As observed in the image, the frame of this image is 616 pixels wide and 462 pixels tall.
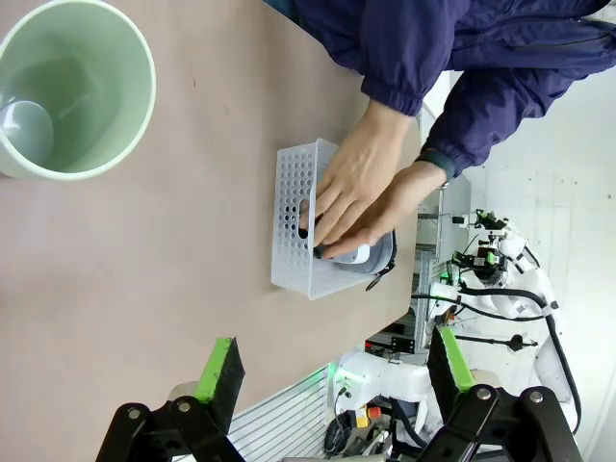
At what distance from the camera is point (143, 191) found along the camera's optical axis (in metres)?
0.32

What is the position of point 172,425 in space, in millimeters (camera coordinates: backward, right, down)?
(-92, -44, 55)

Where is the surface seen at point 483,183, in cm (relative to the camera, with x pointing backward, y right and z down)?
(-320.4, 171.0, -66.1)

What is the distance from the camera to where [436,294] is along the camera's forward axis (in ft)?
6.89

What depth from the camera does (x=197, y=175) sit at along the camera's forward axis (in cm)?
37.4

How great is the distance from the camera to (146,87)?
0.502ft

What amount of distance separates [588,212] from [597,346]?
4.517ft

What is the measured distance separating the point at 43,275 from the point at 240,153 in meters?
0.28

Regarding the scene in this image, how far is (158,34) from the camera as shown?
0.974 ft

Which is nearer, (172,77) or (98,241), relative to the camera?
(98,241)

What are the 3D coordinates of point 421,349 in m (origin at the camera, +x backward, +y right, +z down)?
(-2.012, 0.653, 0.623)

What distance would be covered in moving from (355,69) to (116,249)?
21.61 inches

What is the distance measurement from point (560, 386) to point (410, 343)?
135.1 cm

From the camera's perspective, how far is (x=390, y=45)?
33.9cm

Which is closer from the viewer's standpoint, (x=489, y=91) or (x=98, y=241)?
(x=98, y=241)

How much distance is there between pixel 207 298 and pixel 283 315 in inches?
6.40

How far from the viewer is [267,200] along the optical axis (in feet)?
1.58

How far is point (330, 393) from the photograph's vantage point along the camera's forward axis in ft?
3.24

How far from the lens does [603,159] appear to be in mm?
2450

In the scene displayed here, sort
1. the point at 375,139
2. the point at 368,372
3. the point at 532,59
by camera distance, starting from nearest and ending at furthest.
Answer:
the point at 375,139, the point at 532,59, the point at 368,372

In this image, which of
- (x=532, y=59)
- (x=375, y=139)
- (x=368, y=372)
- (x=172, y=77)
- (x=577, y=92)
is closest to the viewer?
(x=172, y=77)

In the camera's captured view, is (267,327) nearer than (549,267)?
Yes

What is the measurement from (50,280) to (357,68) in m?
0.61
